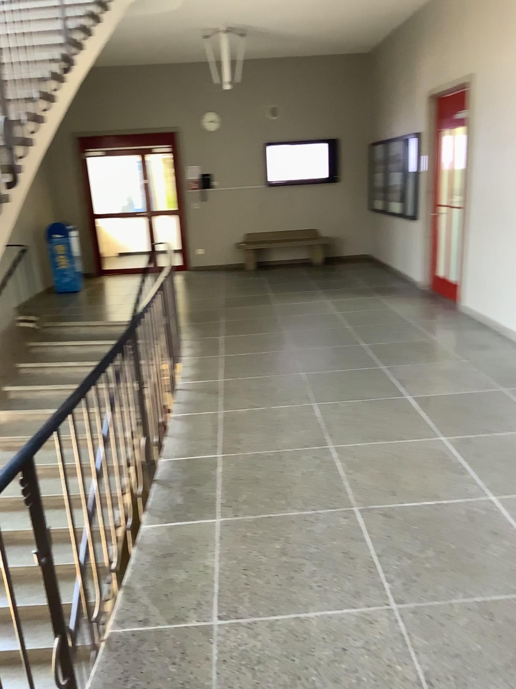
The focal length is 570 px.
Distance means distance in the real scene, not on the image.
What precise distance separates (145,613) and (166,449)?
4.73 ft

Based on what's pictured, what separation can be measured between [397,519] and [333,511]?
31 cm

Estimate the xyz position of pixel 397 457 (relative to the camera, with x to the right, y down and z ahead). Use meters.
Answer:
(0.81, 0.69, 3.29)

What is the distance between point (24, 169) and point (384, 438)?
2.73 metres

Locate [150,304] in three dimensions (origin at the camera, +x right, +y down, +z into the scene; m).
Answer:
(-0.71, -0.22, 3.80)

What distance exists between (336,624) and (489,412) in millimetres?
2205

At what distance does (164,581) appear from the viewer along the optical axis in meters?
2.40

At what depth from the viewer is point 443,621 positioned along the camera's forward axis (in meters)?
2.10

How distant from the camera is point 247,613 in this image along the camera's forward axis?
7.23ft

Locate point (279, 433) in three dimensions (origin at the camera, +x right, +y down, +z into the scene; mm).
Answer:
(147, 624, 3705)

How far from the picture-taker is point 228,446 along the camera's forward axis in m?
3.57

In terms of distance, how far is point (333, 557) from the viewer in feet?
8.16

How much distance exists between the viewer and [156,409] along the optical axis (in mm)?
3430

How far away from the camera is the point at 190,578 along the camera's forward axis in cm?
241

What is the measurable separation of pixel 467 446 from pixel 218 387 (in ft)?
6.37

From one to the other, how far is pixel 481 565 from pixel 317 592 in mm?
704

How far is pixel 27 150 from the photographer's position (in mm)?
3479

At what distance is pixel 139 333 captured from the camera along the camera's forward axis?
3.51 m
